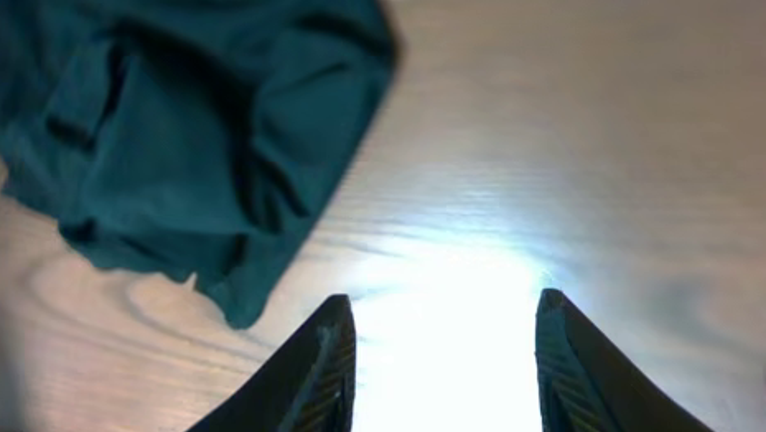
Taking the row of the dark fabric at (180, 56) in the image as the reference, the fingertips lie below it.
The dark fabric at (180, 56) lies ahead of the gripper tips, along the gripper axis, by 30.8 cm.
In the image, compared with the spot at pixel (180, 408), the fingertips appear higher.
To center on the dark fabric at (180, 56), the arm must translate left.
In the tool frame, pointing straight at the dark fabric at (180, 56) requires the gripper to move down.
